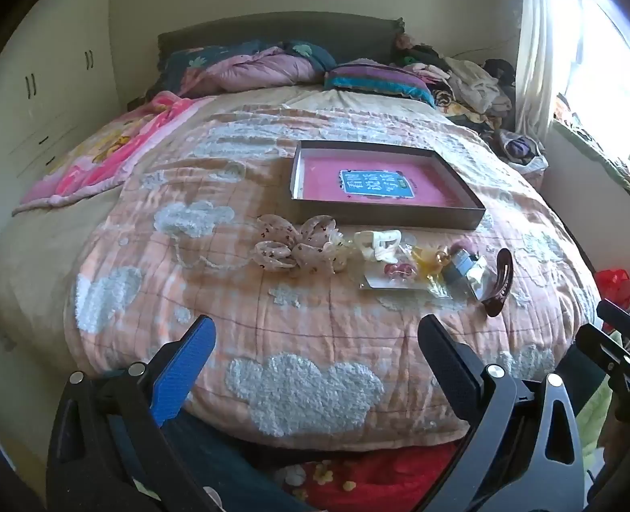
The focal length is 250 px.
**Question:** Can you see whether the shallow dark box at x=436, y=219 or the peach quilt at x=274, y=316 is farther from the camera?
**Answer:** the shallow dark box

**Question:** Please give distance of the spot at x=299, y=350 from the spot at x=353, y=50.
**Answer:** 219.5 cm

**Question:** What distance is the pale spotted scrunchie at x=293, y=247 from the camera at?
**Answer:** 28.1 cm

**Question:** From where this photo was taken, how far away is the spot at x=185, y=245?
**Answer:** 30.3 cm

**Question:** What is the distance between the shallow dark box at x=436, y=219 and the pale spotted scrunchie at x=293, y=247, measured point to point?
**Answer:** 21.2 cm

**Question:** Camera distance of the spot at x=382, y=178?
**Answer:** 42.6 cm

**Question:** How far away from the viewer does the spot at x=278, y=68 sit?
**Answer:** 107.1 cm

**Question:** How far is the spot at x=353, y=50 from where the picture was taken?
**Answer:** 149.0 cm

